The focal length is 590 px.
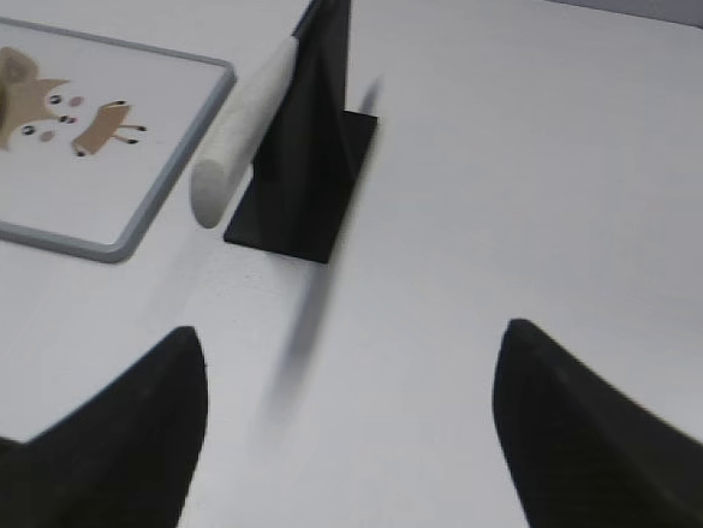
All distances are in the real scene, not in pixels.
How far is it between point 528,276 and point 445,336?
0.261 ft

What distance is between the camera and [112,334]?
0.38 metres

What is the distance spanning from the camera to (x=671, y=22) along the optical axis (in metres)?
0.59

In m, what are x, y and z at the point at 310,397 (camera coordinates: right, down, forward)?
(-0.025, 0.081, 0.362)

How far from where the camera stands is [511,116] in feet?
1.67

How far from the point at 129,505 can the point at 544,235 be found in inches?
15.62

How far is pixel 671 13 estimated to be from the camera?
591 millimetres

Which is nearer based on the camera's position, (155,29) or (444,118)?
(444,118)

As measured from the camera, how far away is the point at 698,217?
450mm

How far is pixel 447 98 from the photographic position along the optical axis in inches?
20.42

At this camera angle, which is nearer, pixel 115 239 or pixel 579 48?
pixel 115 239

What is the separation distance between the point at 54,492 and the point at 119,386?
1.06 inches

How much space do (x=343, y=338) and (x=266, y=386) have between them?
0.188 feet

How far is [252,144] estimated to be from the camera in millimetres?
291

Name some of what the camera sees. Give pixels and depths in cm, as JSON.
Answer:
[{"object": "black stand", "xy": [316, 138], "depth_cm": 41.3}, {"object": "knife", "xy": [240, 126], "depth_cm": 28.2}]

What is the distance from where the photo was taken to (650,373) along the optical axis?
0.38 m

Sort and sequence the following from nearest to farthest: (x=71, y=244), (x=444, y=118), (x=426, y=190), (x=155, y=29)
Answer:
(x=71, y=244), (x=426, y=190), (x=444, y=118), (x=155, y=29)

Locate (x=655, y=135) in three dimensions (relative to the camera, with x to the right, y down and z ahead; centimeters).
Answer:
(25.9, -11.0, 50.0)
